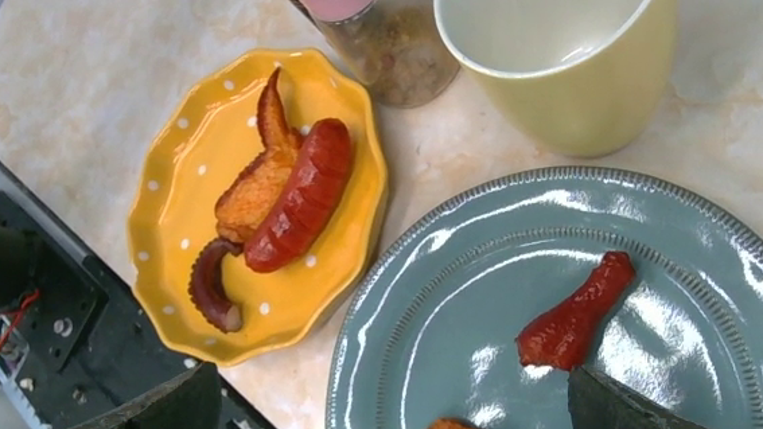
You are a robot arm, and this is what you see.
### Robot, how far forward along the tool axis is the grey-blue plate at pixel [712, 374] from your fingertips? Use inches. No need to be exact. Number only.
2

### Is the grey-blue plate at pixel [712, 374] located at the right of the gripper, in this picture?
yes

